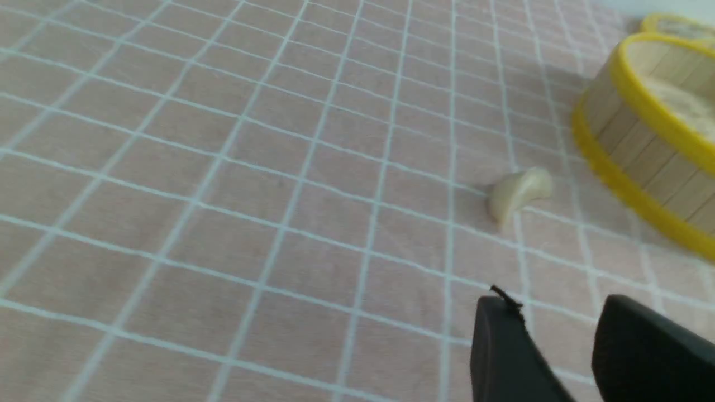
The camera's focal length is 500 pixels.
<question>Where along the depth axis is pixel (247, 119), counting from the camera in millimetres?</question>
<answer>The depth is 350 mm.</answer>
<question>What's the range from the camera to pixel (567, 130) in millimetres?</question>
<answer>465 mm from the camera.</answer>
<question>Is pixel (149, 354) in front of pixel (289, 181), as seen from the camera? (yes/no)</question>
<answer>Yes.</answer>
